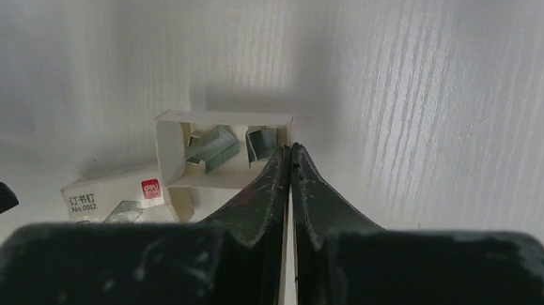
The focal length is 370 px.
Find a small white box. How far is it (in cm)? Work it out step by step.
Position in the image: (130, 195)
Edge pixels: (63, 197), (189, 192)
Size in the image = sqrt((189 - 63)**2 + (197 - 192)**2) = 126 px
Actual size ~ 5.8 cm
Distance from the camera = focal length * actual size / size in the image = 370 * 5.8 / 126 = 17.0 cm
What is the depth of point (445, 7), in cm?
15.1
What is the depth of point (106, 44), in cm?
16.5
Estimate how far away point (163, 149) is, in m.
0.147
